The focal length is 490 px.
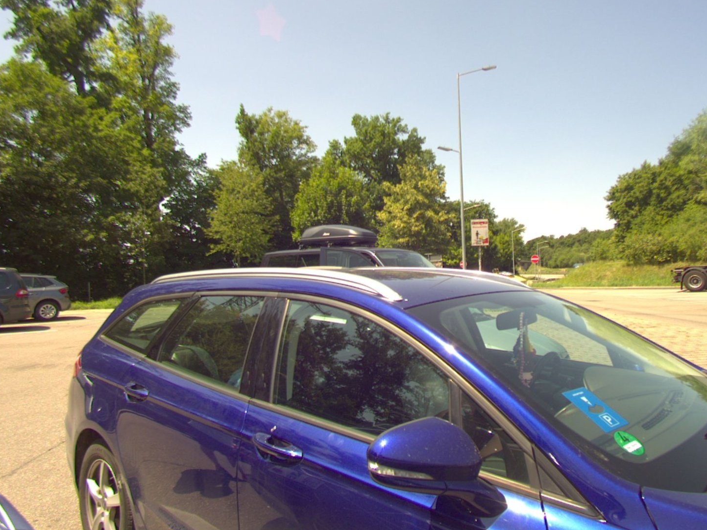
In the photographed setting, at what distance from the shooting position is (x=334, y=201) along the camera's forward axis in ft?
115

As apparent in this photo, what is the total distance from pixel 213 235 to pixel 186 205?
3.39m

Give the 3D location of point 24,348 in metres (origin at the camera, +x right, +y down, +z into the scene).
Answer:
(-6.75, 1.68, 10.60)

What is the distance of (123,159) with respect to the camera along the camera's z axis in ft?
109

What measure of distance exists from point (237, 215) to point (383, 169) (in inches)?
1641

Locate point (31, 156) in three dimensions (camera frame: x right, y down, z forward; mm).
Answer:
(-16790, -5507, 26962)

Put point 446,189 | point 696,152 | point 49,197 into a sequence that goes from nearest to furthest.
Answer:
point 446,189, point 49,197, point 696,152

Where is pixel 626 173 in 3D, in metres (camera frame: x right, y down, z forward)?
(28.56, -9.30, 49.15)

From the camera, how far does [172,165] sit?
3790 centimetres

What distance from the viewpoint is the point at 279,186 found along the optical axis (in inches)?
2024

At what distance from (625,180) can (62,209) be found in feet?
150

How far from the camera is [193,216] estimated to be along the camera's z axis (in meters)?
37.7

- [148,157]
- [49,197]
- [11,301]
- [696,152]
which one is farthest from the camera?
[696,152]

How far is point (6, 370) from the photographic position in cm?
820

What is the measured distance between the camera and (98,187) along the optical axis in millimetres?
27245

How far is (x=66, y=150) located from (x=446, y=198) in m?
24.1

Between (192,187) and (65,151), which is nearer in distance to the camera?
(65,151)

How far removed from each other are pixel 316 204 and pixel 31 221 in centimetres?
1671

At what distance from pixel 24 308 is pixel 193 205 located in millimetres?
26401

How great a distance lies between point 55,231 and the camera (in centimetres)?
2481

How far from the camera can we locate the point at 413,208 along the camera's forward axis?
2422 centimetres

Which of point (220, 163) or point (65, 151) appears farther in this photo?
point (220, 163)
